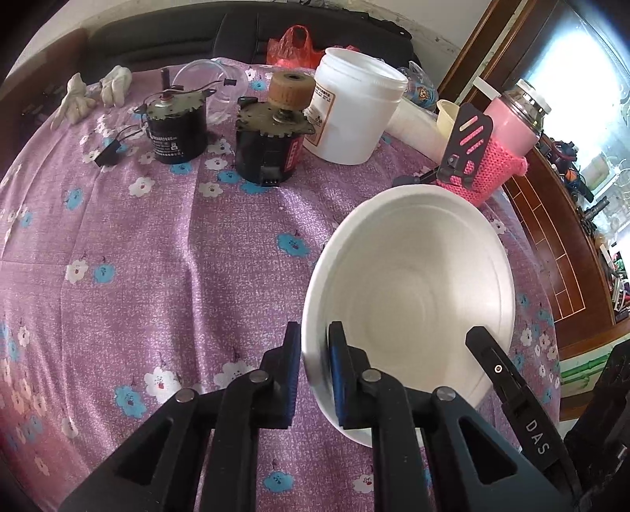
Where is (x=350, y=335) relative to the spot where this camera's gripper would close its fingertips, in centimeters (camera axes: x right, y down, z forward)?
(2.2, 0.9, 1.5)

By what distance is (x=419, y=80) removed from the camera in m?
0.714

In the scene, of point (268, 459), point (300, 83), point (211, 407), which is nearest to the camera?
point (211, 407)

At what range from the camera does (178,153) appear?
0.582 ft

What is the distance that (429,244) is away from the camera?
157 millimetres

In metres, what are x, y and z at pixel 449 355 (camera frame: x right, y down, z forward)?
(0.101, 0.068, 0.152)

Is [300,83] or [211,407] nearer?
[211,407]

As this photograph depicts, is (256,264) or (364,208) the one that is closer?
(364,208)

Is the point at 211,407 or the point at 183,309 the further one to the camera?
the point at 183,309

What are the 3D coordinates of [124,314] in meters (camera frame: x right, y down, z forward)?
(-0.127, 0.033, 0.122)

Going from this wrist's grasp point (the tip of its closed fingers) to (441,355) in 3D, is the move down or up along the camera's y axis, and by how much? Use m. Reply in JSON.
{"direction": "down", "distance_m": 0.033}

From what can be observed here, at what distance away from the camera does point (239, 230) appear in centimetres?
17.0

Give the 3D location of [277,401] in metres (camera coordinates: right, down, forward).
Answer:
(-0.012, 0.044, 0.069)

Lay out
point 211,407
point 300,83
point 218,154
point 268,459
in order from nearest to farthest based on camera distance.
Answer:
point 211,407
point 268,459
point 300,83
point 218,154

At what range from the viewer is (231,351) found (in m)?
0.134

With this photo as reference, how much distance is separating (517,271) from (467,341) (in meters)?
0.189

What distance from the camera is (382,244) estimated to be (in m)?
0.150

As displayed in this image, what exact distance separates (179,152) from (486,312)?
0.934 ft

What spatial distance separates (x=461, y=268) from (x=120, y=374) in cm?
24.8

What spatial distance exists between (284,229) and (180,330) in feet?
0.341

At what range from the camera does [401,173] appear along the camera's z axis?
0.256m

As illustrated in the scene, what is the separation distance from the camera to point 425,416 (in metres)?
0.063

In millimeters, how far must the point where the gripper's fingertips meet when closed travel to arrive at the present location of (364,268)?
49

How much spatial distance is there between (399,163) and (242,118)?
0.630 ft

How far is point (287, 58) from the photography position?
622mm

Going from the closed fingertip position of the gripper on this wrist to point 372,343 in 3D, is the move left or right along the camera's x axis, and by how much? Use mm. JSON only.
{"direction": "right", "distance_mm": 39}

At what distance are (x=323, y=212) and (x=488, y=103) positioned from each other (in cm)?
120.7
